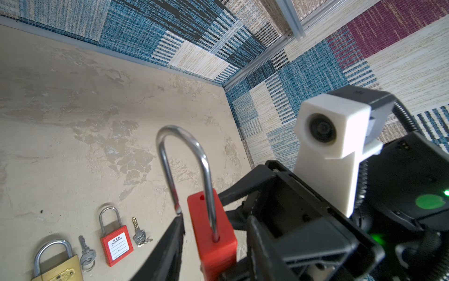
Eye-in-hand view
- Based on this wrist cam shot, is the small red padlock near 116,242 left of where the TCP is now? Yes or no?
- yes
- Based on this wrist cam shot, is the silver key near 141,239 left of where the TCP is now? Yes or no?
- yes
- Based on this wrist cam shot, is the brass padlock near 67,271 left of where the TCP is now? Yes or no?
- yes
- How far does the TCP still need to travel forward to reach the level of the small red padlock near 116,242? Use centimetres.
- around 10.8 centimetres
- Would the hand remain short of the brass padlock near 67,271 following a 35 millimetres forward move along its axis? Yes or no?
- yes
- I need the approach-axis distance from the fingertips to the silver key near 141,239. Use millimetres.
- around 138 millimetres
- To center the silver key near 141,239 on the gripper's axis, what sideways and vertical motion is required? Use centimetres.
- left 14.8 centimetres / down 23.2 centimetres
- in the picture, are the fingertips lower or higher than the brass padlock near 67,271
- higher
